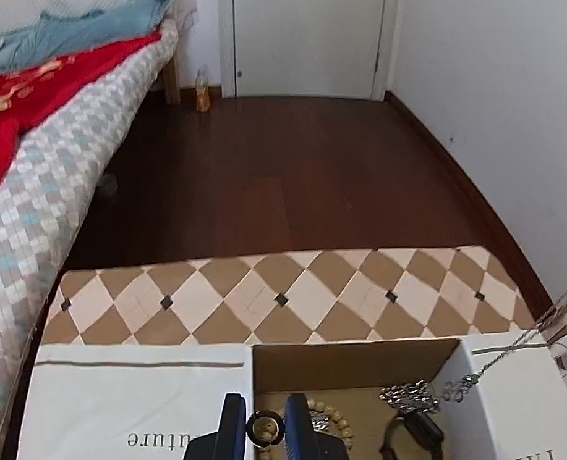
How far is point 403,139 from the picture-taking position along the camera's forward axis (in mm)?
1770

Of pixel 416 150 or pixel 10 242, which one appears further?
pixel 416 150

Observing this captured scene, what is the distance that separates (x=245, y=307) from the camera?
37.8 cm

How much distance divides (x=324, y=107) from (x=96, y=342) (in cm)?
188.8

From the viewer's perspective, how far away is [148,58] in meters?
1.166

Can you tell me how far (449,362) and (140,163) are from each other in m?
1.445

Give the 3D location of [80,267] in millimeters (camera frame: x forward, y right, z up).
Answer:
(1016, -605, -92)

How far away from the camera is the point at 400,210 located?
4.286 ft

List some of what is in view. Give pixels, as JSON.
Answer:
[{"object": "small dark ring", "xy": [264, 426]}]

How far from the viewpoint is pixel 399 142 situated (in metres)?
1.745

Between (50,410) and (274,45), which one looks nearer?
(50,410)

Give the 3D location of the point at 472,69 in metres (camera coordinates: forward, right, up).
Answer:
(1.271, 0.735, 0.665)

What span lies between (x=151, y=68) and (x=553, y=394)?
4.363 feet

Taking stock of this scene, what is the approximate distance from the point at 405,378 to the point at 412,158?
4.827 feet

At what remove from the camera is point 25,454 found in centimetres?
23.4

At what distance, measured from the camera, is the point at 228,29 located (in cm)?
181.4

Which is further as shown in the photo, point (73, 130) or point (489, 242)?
point (489, 242)

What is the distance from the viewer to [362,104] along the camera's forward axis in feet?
6.867
